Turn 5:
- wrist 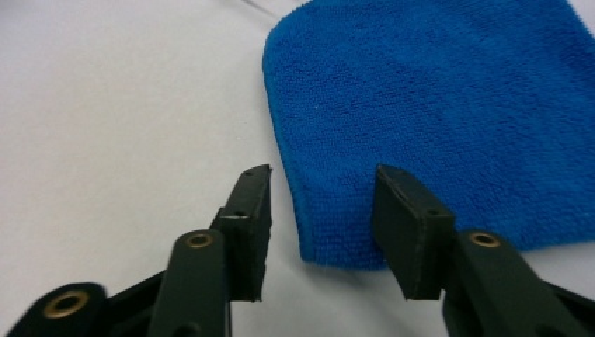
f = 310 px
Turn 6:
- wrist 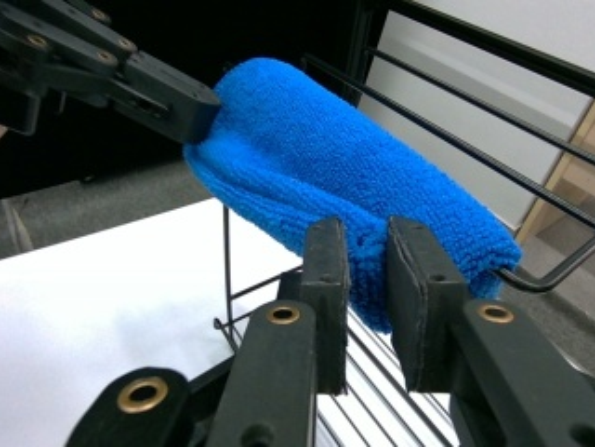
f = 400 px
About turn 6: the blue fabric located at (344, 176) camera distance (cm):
15
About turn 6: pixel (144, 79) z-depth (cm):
18
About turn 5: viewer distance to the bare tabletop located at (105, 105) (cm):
18
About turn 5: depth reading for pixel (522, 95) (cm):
14
